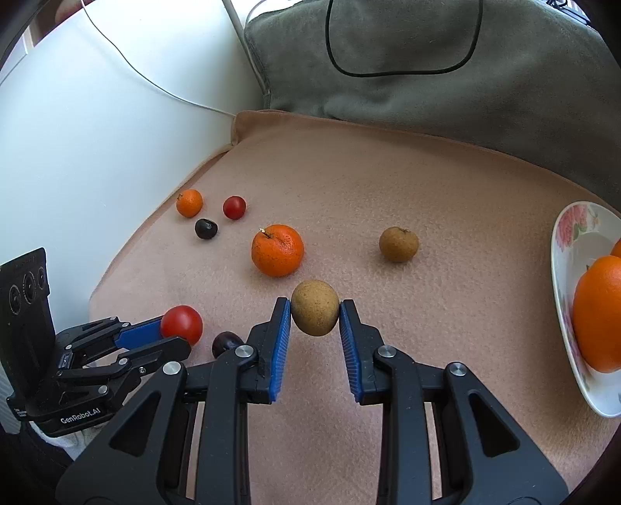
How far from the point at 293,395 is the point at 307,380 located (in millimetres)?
13

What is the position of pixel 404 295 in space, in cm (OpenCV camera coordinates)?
(6.1, 3.3, 14.7)

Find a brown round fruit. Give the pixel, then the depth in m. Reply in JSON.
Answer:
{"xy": [315, 313], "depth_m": 0.111}

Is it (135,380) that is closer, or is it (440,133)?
(135,380)

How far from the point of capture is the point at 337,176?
240mm

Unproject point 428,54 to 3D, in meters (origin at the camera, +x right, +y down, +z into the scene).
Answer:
(0.110, -0.180, 0.152)

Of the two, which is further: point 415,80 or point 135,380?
point 415,80

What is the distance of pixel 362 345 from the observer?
0.084m

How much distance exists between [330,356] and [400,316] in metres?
0.051

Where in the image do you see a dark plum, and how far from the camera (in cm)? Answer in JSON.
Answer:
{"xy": [206, 228], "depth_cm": 23.2}

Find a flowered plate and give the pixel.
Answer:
[575,233]

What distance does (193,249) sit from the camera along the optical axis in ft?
0.779

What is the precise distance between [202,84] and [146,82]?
0.309 feet

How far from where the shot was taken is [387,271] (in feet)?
0.530

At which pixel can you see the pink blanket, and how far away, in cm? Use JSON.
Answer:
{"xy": [388, 175], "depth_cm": 21.9}

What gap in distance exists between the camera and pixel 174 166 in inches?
12.35

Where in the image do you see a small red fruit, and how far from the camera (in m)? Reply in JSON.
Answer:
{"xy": [234, 207], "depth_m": 0.239}

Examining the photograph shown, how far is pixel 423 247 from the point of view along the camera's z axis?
164 mm

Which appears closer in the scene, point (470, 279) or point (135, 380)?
point (135, 380)

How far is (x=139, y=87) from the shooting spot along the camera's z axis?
0.212 metres

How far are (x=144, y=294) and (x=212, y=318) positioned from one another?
116mm

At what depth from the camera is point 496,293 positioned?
123mm
